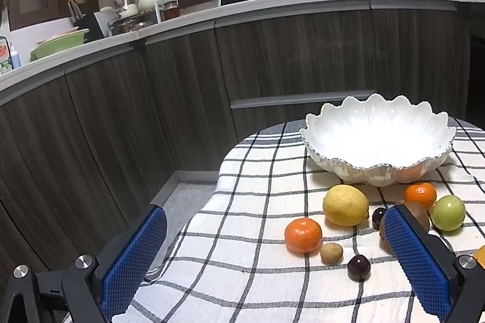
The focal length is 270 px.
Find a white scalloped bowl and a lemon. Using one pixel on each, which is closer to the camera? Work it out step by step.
White scalloped bowl: at (379, 142), depth ≈ 51.2 cm
Lemon: at (346, 206), depth ≈ 31.2 cm
Comparison: 31.2 < 51.2
Closer to the camera: lemon
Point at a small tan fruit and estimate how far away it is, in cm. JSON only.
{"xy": [332, 251], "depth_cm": 27.5}
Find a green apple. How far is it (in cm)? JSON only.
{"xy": [449, 210], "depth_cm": 26.9}
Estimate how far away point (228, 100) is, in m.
1.109
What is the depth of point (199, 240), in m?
0.342
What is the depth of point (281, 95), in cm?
106.4
